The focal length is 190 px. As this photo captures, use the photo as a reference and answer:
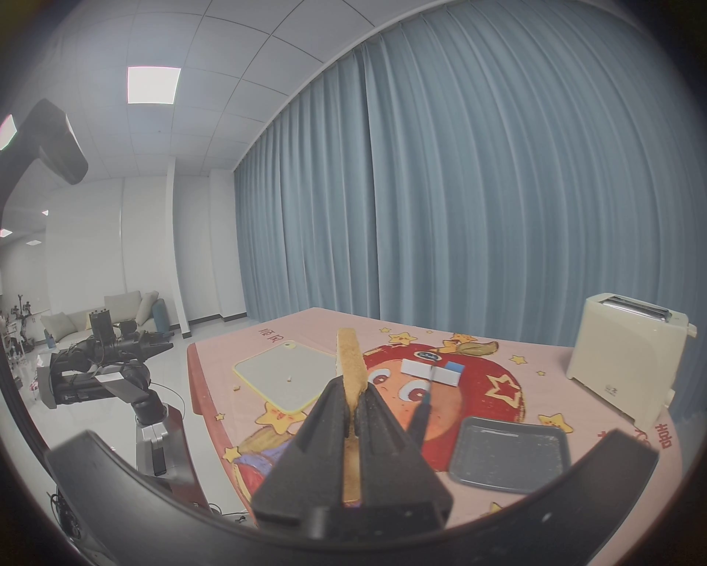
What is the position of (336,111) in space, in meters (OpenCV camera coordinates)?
(-0.137, -1.412, 1.251)

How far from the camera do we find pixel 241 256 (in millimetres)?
3187

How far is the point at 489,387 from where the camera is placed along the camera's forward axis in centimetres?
27.8

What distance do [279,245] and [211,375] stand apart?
1909 mm

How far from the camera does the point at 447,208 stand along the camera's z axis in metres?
0.903

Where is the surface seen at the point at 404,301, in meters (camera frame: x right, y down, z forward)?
(0.322, 0.115, 1.174)

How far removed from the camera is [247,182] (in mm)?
2654

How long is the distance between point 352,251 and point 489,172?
97.4 cm

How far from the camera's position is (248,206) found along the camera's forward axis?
2674 mm

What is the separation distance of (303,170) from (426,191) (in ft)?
4.027

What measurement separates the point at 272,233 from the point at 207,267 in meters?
2.016

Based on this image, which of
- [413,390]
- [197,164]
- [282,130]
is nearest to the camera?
[413,390]

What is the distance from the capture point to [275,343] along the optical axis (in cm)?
55.7

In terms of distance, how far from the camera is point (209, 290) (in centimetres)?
312.3

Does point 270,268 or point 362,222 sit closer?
point 362,222

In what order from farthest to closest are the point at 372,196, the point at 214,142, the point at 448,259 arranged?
1. the point at 214,142
2. the point at 372,196
3. the point at 448,259

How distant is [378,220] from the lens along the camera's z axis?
45.82 inches

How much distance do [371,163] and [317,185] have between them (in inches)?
22.85

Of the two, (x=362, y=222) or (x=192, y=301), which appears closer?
(x=362, y=222)

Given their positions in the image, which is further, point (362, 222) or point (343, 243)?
point (343, 243)

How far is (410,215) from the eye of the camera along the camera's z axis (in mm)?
1039

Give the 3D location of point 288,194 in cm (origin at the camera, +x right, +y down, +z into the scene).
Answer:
(-68.3, -93.5, 184.9)

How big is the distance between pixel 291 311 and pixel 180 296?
6.539 feet
